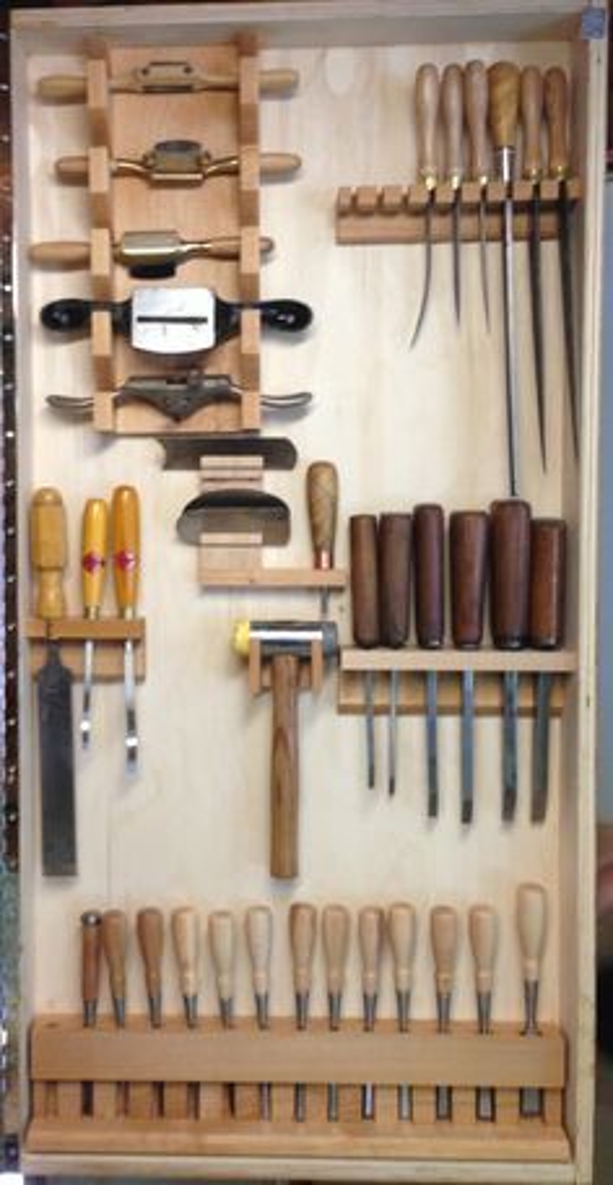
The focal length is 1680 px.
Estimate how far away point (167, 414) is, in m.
1.591
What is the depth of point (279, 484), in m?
1.610
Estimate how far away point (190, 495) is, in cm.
161.3
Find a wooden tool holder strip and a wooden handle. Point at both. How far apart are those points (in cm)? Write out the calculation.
Wooden tool holder strip: pixel (411, 206), depth ≈ 156.2 cm
Wooden handle: pixel (510, 573), depth ≈ 155.9 cm
Difference across the image ≈ 35.4 cm
Depth difference = 156.2 − 155.9 = 0.3 cm
Distance = √(difference across the image² + depth difference²) = √(35.4² + 0.3²) = 35.4 cm
